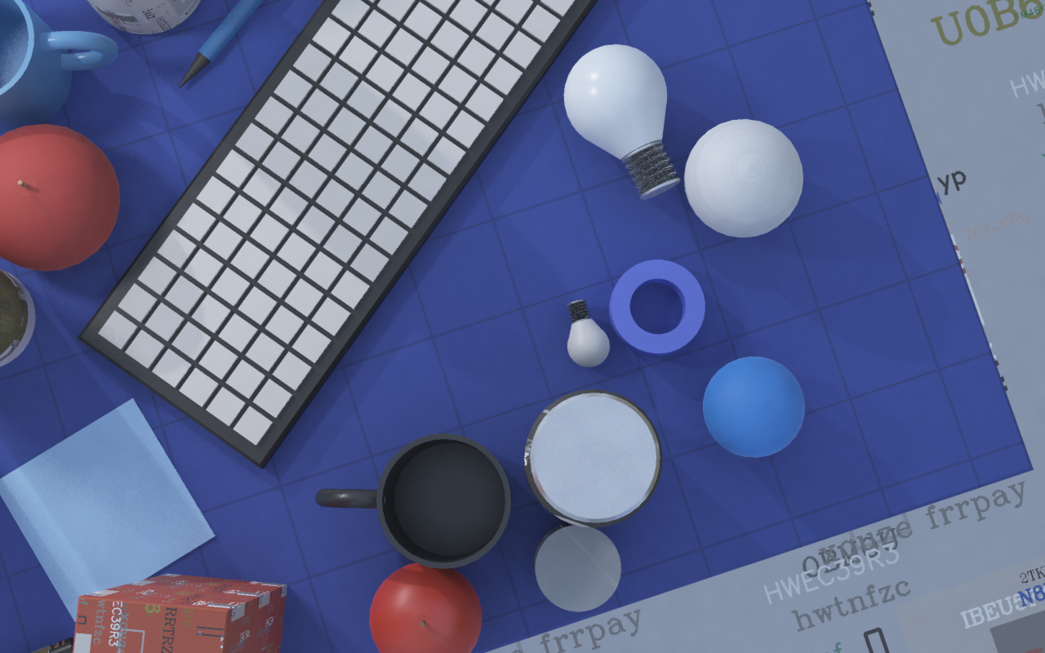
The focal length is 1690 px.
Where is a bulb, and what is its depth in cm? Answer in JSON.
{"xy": [586, 337], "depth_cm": 95.9}
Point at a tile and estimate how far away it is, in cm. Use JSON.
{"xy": [104, 507], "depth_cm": 97.0}
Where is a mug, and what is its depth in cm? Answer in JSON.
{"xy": [41, 64], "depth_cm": 93.5}
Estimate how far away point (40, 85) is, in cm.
94.6
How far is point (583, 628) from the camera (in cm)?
160.2
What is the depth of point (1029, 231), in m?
1.64
